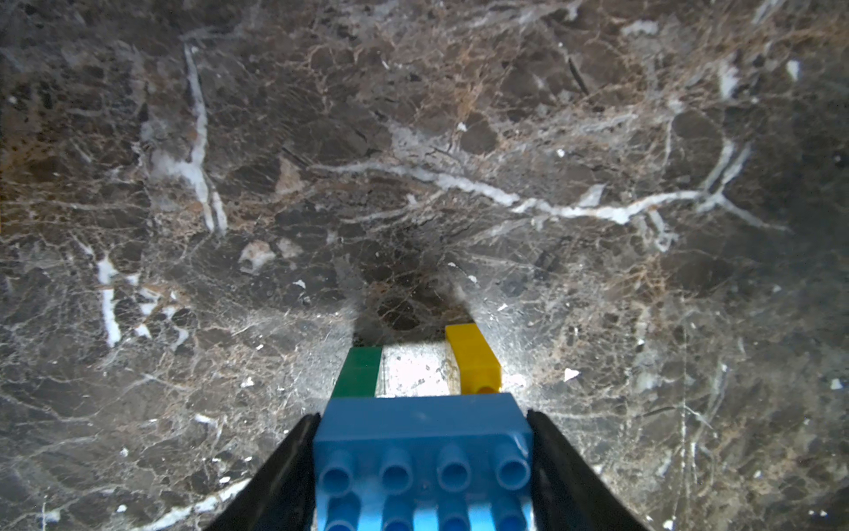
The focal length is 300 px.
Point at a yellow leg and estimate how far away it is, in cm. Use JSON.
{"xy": [473, 359], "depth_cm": 11.8}
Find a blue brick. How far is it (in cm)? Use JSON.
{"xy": [423, 440], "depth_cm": 8.0}
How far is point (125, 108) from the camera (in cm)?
12.3
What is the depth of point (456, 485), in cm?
7.8
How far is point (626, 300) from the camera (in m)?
0.148
